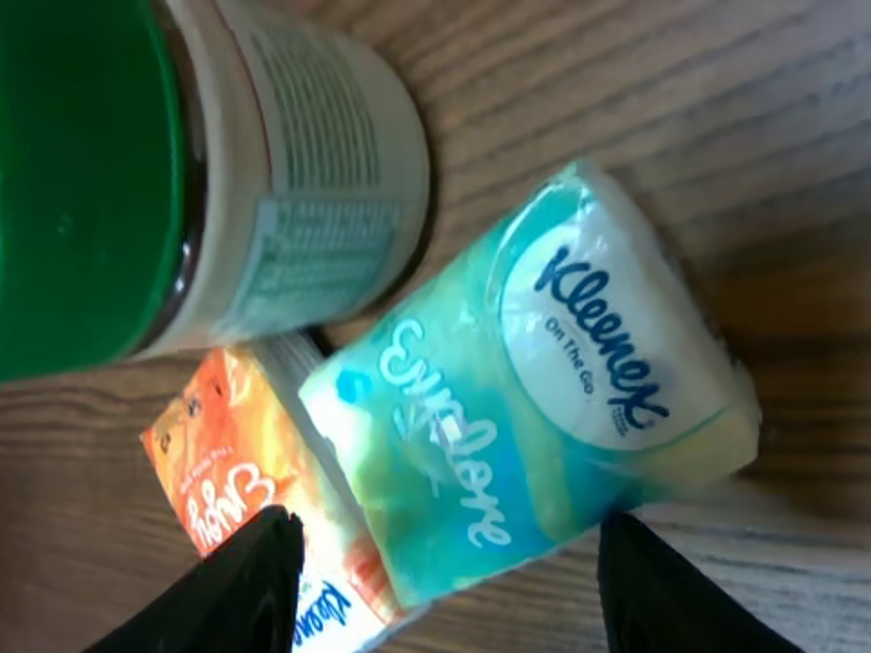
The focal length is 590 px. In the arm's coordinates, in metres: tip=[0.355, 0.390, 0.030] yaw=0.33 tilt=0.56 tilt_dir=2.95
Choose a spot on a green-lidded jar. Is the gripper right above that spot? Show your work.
Green-lidded jar: at (53, 182)
Going straight down, the gripper lands at: (481, 521)
Offset right in the picture ≈ -0.028 m
Offset up in the picture ≈ 0.054 m
Picture right, in the arm's axes = (cos(yaw), sin(yaw)) = (cos(0.33), sin(0.33)) = (0.946, 0.324)
Picture up, in the arm's axes = (-sin(yaw), cos(yaw)) = (-0.324, 0.946)
Move = offset right * picture right + offset up * picture up = -0.028 * (0.946, 0.324) + 0.054 * (-0.324, 0.946) = (-0.044, 0.042) m
Goal = tip + move = (0.355, 0.390) + (-0.044, 0.042) = (0.311, 0.432) m
Length of the move = sqrt((-0.044)^2 + 0.042^2) = 0.061 m
Lined up (within 0.02 m)? 0.061 >= 0.02, so no
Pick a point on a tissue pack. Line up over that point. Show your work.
Tissue pack: at (523, 389)
Going straight down, the gripper lands at: (481, 521)
Offset right in the picture ≈ 0.007 m
Offset up in the picture ≈ 0.024 m
Picture right, in the arm's axes = (cos(yaw), sin(yaw)) = (cos(0.33), sin(0.33)) = (0.946, 0.324)
Picture up, in the arm's axes = (-sin(yaw), cos(yaw)) = (-0.324, 0.946)
Move = offset right * picture right + offset up * picture up = 0.007 * (0.946, 0.324) + 0.024 * (-0.324, 0.946) = (-0.001, 0.025) m
Goal = tip + move = (0.355, 0.390) + (-0.001, 0.025) = (0.354, 0.415) m
Length of the move = sqrt((-0.001)^2 + 0.025^2) = 0.025 m
Already lined up (within 0.02 m)? 0.025 >= 0.02, so no
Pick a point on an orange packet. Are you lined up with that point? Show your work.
Orange packet: at (224, 479)
Going straight down, the gripper lands at: (481, 521)
Offset right in the picture ≈ -0.065 m
Offset up in the picture ≈ -0.006 m (as if seen from straight overhead; perspective puts the point's pixel above the landing spot)
Picture right, in the arm's axes = (cos(yaw), sin(yaw)) = (cos(0.33), sin(0.33)) = (0.946, 0.324)
Picture up, in the arm's axes = (-sin(yaw), cos(yaw)) = (-0.324, 0.946)
Move = offset right * picture right + offset up * picture up = -0.065 * (0.946, 0.324) + (-0.006) * (-0.324, 0.946) = (-0.060, -0.027) m
Goal = tip + move = (0.355, 0.390) + (-0.060, -0.027) = (0.295, 0.363) m
Length of the move = sqrt((-0.060)^2 + (-0.027)^2) = 0.066 m
Lined up (within 0.02 m)? 0.066 >= 0.02, so no
